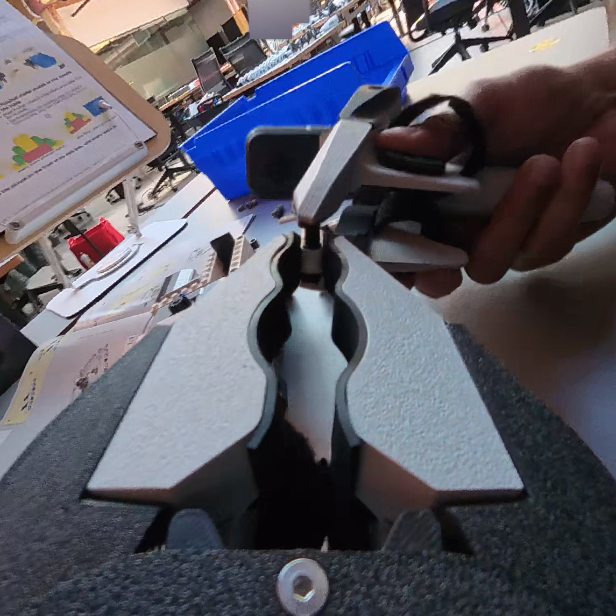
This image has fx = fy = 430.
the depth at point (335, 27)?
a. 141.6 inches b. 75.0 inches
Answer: a
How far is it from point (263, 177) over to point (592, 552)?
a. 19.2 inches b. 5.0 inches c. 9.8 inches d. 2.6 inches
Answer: c
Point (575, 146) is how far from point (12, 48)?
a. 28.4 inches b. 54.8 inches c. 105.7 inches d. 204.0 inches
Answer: a
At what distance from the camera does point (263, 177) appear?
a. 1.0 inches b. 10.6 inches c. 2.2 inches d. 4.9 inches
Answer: b
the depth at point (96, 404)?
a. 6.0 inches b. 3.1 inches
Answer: b
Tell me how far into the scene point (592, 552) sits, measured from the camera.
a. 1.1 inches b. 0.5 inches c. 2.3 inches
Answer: c
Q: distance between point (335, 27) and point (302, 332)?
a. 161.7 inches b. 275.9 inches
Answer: a
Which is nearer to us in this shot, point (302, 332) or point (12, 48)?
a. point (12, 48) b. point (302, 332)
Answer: b
